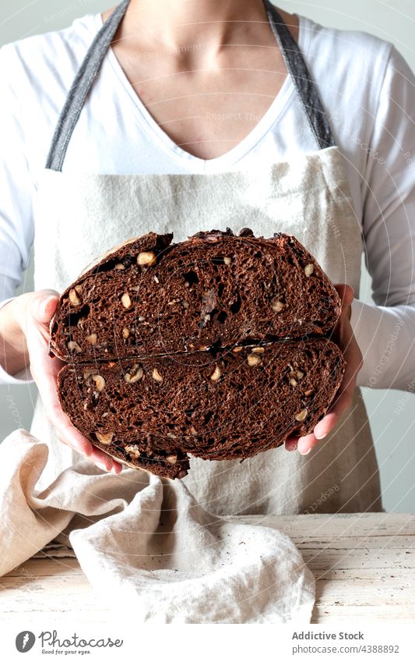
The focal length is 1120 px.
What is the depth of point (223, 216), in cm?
115.8
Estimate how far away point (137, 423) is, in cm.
95.6
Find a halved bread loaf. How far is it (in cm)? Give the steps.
Location: (198, 349)
Opposite edges: (60, 373), (335, 321)
Size in the image = √((335 − 60)² + (373 − 321)²) = 280 px
Actual size ≈ 23.5 cm
Depth = focal length × actual size / size in the image = 1120 × 23.5 / 280 = 94.0 cm
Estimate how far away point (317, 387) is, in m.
0.96
